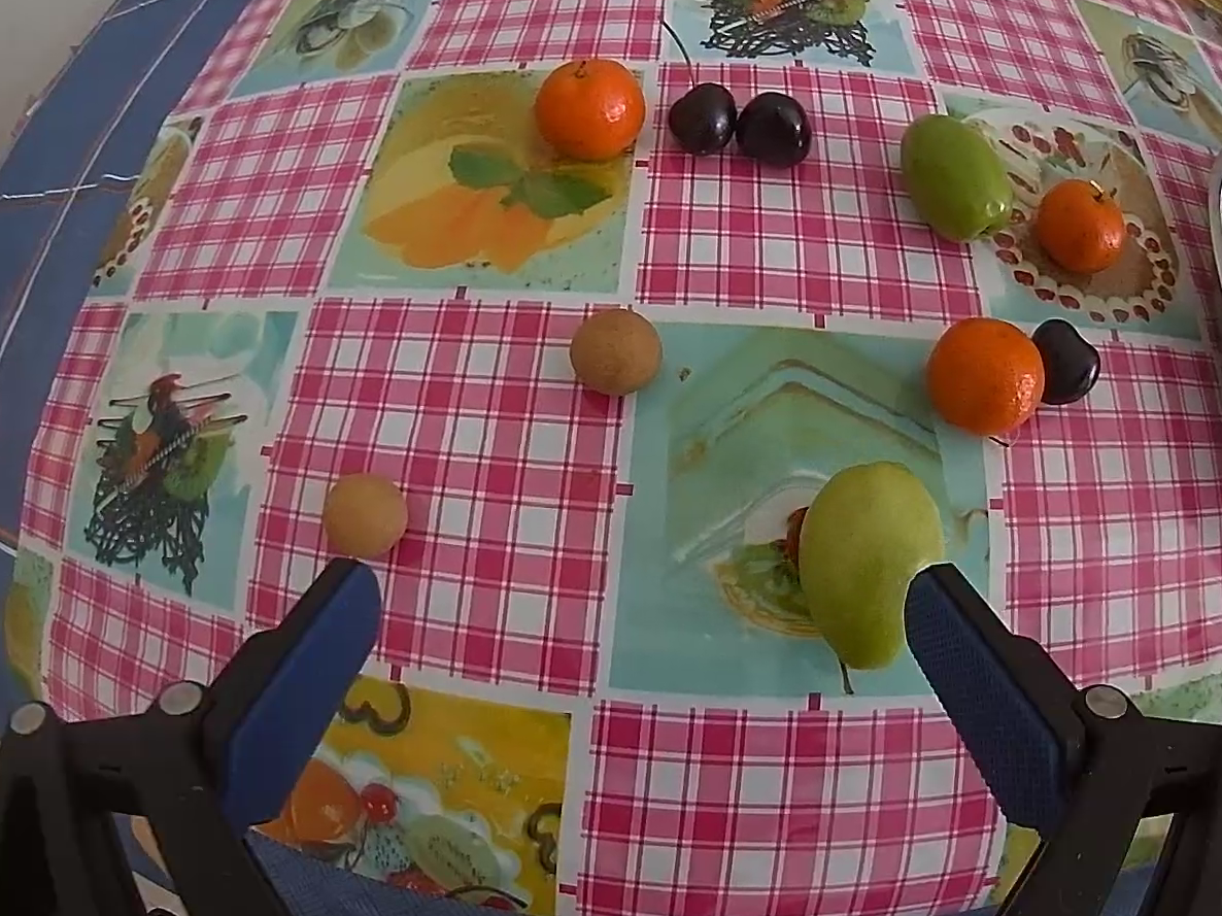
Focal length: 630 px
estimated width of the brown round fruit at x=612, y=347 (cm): 2.6
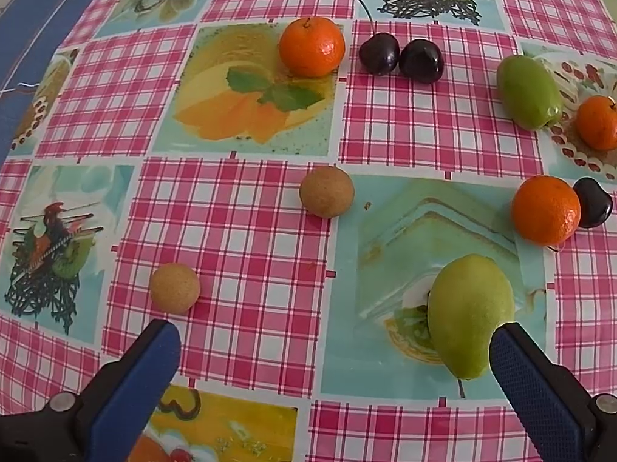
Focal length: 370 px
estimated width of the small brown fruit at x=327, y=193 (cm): 2.6
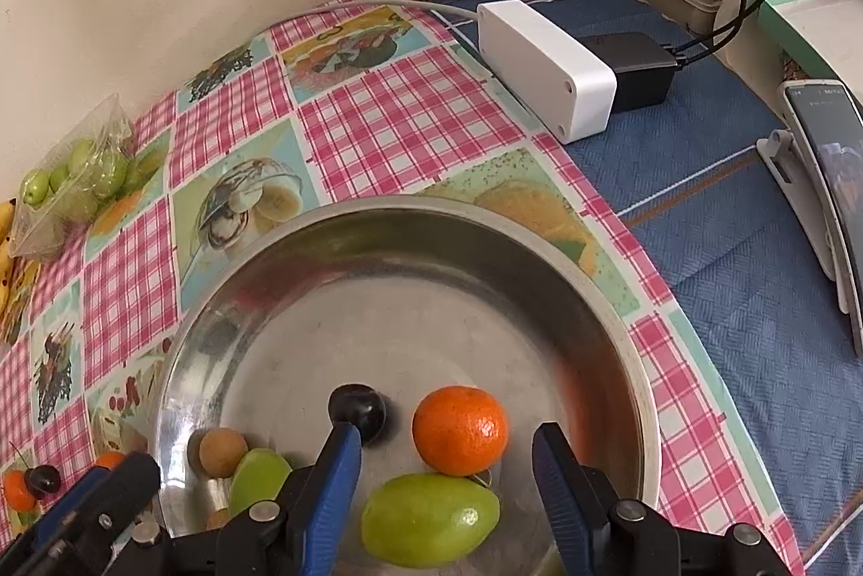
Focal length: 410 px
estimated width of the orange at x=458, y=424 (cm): 3.6
